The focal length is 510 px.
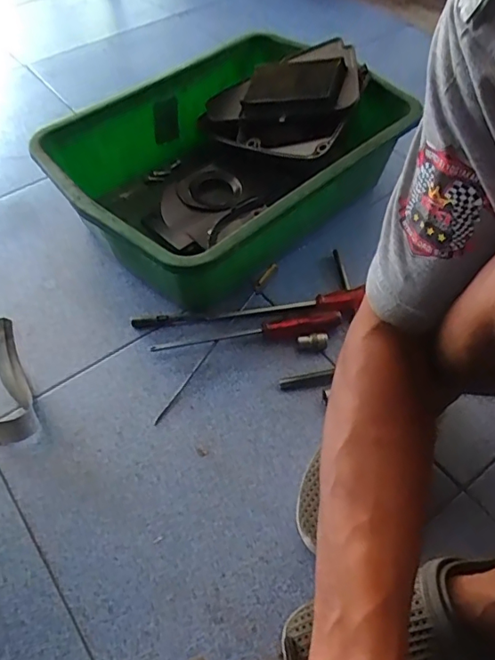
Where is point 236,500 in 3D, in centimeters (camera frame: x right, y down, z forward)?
(-1.2, 19.0, 56.9)

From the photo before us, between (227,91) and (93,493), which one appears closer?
(93,493)

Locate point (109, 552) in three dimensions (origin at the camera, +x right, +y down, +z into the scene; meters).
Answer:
(-0.147, 0.237, 0.544)

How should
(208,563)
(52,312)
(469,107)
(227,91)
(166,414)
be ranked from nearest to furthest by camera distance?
1. (469,107)
2. (208,563)
3. (166,414)
4. (52,312)
5. (227,91)

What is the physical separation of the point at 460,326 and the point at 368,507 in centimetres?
12.3

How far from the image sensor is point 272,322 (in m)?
0.70

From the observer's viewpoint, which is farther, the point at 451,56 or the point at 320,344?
the point at 320,344

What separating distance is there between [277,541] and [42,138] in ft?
2.08

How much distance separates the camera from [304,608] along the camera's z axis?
1.555 ft

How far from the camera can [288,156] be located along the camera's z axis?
795 mm

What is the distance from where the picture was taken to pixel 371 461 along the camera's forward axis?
32.6 centimetres

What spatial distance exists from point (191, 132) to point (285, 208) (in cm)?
35.6

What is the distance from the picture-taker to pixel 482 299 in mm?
274

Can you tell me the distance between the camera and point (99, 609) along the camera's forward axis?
511 mm

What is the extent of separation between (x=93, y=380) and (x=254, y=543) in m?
0.29

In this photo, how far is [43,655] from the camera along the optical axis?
0.49 meters

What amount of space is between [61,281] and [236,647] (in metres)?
0.56

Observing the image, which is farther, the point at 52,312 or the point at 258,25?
the point at 258,25

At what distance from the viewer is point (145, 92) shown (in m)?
0.81

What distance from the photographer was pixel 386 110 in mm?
796

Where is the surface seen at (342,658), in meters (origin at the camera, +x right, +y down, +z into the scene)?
(0.052, 0.180, 0.280)

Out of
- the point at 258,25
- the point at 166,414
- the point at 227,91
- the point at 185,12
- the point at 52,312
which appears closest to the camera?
the point at 166,414

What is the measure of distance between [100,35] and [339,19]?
2.099 feet
